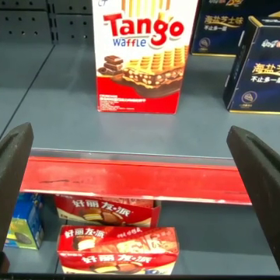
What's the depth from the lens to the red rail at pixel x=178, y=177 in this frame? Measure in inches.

10.8 in

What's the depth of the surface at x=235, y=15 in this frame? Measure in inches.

16.9 in

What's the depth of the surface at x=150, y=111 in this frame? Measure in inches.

13.0 in

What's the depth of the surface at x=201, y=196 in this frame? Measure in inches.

11.2 in

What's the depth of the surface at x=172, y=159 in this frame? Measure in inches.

11.0 in

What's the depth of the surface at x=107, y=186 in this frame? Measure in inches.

10.9 in

